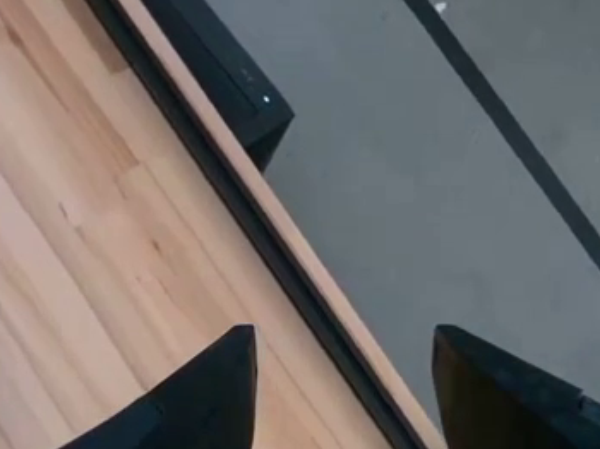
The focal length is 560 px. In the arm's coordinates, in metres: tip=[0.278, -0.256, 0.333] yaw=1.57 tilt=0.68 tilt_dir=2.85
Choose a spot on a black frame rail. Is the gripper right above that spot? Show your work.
Black frame rail: pixel (384, 412)
Where the gripper would land: (211, 397)
Offset right in the image ≈ 0.137 m
Offset up in the image ≈ -0.011 m
Image right, in the arm's axes = (cos(yaw), sin(yaw)) = (cos(1.57), sin(1.57)) = (0.001, 1.000)
Image up, in the arm's axes = (-sin(yaw), cos(yaw)) = (-1.000, 0.001)
Move = offset right × image right + offset up × image up = 0.137 × (0.001, 1.000) + (-0.011) × (-1.000, 0.001) = (0.011, 0.137) m
Goal = tip + move = (0.278, -0.256) + (0.011, 0.137) = (0.289, -0.119) m
Length of the move = √(0.011² + 0.137²) = 0.137 m
Lined up (within 0.02 m)? 0.137 ≥ 0.02, so no
